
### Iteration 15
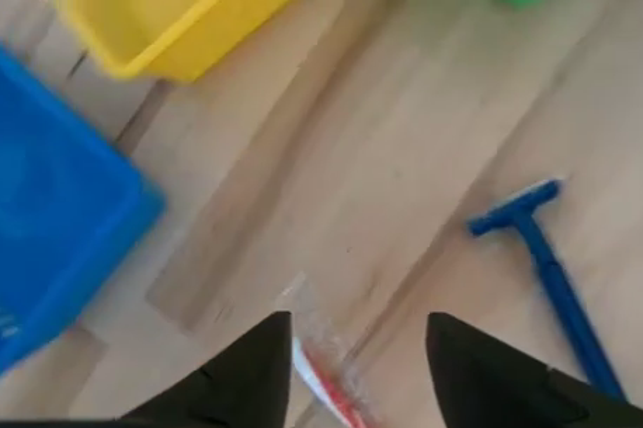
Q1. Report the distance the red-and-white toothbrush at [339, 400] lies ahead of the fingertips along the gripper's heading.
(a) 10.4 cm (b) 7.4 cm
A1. b

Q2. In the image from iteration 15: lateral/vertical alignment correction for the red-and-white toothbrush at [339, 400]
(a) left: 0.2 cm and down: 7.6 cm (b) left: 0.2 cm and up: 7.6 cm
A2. a

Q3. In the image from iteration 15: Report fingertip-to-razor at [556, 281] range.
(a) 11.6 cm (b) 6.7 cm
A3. a


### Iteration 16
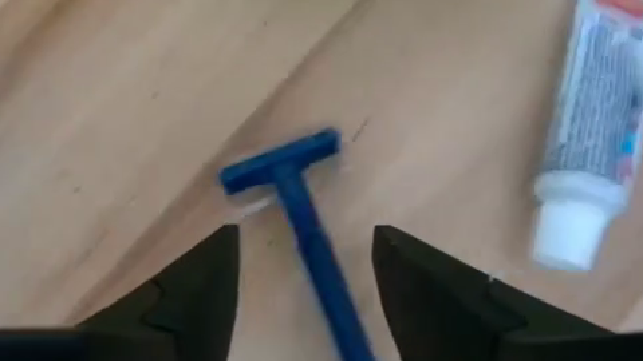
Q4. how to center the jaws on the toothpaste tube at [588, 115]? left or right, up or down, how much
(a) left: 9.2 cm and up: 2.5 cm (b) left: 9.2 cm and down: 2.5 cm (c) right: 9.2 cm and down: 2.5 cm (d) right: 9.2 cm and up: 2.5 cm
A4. d


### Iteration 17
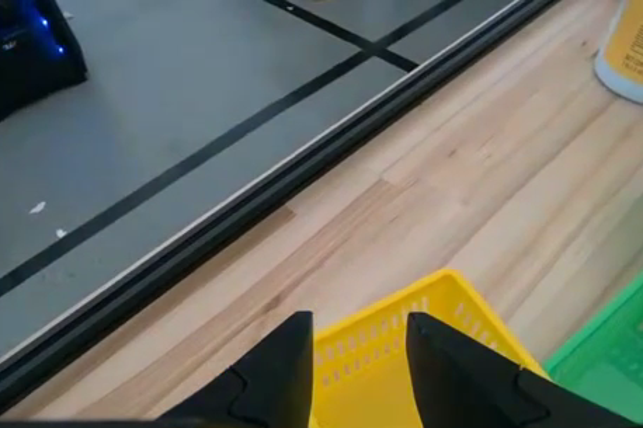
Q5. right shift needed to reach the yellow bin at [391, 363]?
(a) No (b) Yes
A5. b

